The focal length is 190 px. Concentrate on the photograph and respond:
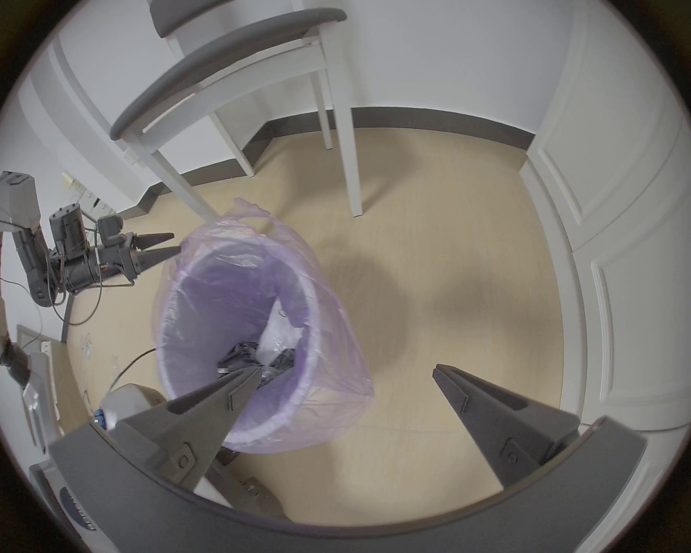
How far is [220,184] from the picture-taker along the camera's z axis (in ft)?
2.197

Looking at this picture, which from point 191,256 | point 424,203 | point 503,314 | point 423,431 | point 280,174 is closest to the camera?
point 191,256

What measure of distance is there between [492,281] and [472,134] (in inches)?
26.35

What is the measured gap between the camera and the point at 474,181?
19.17 inches

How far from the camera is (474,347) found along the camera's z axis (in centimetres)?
32.9

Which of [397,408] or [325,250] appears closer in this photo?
[397,408]

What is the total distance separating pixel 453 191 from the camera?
480mm

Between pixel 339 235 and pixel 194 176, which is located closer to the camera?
pixel 339 235

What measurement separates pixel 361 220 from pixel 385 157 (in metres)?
0.296

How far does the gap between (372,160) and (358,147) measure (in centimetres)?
10.7

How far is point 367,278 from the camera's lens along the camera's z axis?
0.421m

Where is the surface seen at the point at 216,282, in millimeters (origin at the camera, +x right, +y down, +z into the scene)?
(-182, 9, 231)

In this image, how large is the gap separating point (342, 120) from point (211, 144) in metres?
0.596

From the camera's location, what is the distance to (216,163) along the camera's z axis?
59.0 cm

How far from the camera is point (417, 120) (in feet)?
1.926

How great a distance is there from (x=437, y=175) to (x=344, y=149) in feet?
1.199

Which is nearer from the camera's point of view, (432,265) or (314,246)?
(432,265)

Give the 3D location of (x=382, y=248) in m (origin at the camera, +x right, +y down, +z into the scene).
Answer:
(0.090, -0.066, 0.443)

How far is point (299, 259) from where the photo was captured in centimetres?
18.4

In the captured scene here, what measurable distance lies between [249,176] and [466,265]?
2.647 feet

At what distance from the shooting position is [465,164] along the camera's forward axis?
0.519m

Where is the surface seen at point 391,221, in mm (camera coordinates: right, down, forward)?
(121, -143, 468)

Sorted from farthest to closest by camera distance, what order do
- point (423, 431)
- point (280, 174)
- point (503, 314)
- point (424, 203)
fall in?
point (280, 174) → point (424, 203) → point (503, 314) → point (423, 431)
